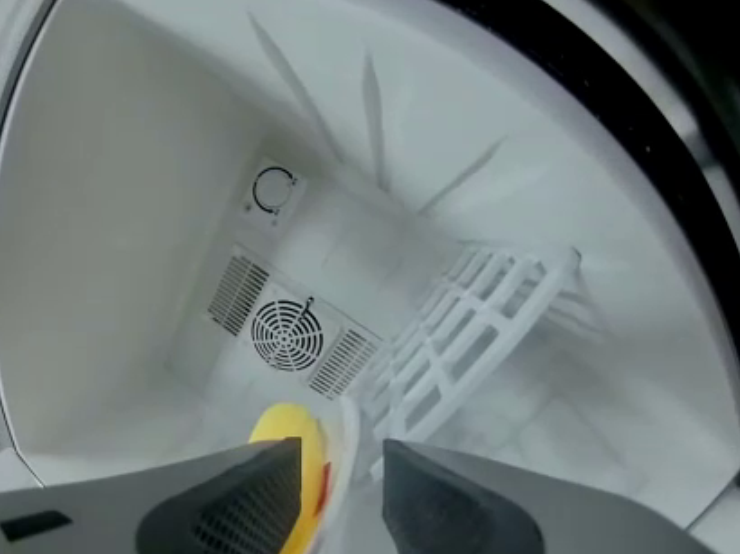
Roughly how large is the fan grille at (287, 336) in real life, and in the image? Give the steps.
True size ~ 8.0 cm
Edge pixels: (285, 299), (289, 370)
Size in the image = sqrt((289 - 285)**2 + (370 - 299)**2) = 71 px
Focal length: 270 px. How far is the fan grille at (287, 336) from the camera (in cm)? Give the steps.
Distance = focal length * true size / size in the image = 270 * 8.0 / 71 = 30.4 cm
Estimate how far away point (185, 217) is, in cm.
22.6
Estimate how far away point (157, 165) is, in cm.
16.3
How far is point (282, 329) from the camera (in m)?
0.289
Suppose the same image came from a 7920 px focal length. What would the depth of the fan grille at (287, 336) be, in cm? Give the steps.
Distance = focal length * true size / size in the image = 7920 * 8.0 / 71 = 892.4 cm
